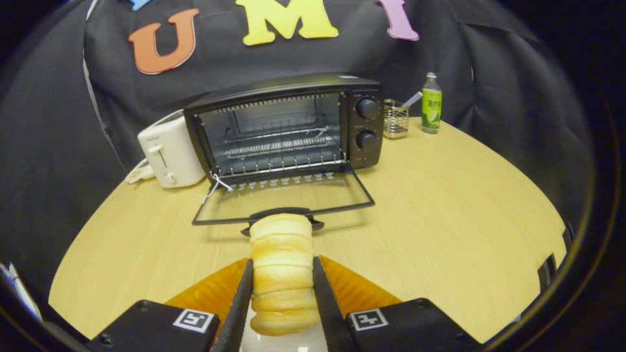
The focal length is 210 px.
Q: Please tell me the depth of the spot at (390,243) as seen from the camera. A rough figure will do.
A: 10 inches
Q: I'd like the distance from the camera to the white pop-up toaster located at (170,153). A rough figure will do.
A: 14 inches
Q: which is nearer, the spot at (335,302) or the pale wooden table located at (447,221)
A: The spot at (335,302)
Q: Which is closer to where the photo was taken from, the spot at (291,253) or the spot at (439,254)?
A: The spot at (291,253)
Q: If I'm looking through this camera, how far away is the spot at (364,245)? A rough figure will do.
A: 10 inches
